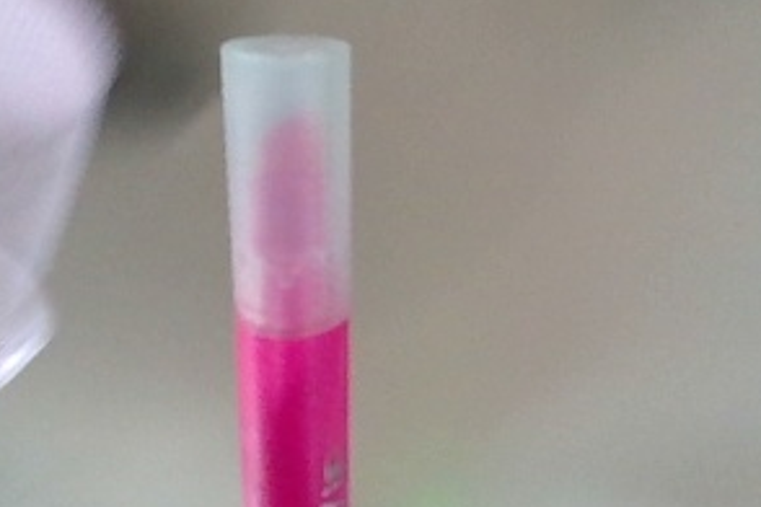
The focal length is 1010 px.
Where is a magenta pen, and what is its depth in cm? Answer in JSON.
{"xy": [280, 81], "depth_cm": 11.1}
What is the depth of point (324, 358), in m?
0.124
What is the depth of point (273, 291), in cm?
12.0
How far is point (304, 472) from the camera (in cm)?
12.8
